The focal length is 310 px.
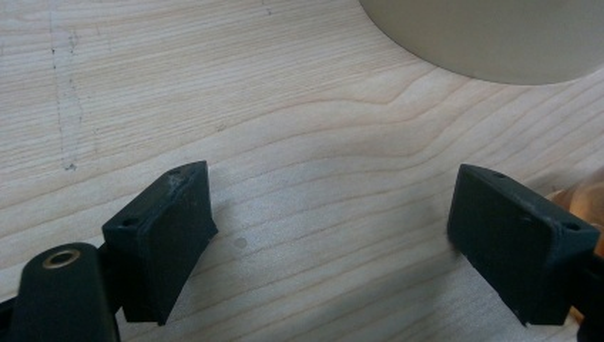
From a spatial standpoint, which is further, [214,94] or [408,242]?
[214,94]

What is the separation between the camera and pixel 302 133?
121 mm

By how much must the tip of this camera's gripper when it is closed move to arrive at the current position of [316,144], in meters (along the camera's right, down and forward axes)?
(-0.004, -0.018, 0.005)

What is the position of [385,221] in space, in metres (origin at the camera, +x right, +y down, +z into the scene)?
(0.028, 0.017, 0.105)

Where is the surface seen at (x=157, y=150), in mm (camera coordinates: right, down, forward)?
(-55, -8, 118)

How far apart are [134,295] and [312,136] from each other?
0.079m

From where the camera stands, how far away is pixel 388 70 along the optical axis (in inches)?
5.36

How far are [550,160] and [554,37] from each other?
4.5cm

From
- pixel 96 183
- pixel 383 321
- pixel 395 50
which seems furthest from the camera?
pixel 395 50

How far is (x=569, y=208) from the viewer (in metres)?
0.094

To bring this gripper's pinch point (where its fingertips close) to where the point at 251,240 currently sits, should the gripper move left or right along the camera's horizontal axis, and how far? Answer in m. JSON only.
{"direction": "left", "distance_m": 0.026}

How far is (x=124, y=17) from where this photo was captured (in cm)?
15.2

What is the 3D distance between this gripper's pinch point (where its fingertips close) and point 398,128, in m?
0.038

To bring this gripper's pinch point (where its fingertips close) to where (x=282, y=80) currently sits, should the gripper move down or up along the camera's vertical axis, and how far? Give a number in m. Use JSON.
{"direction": "up", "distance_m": 0.047}

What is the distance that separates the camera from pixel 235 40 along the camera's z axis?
5.71 inches

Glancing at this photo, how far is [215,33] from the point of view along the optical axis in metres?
0.147

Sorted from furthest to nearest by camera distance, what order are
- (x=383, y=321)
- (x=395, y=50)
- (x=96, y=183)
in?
1. (x=395, y=50)
2. (x=96, y=183)
3. (x=383, y=321)

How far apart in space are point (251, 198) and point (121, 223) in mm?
49

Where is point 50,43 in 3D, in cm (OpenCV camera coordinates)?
(-11.8, -6.0, 14.4)

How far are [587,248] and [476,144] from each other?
0.065 metres

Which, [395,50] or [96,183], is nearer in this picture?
[96,183]

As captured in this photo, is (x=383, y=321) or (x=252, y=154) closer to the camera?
(x=383, y=321)

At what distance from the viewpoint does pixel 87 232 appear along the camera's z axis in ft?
0.339

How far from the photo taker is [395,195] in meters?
0.109

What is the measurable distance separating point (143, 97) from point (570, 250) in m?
0.146

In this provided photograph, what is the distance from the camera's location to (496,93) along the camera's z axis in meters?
0.130

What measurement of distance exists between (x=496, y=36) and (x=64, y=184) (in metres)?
0.170
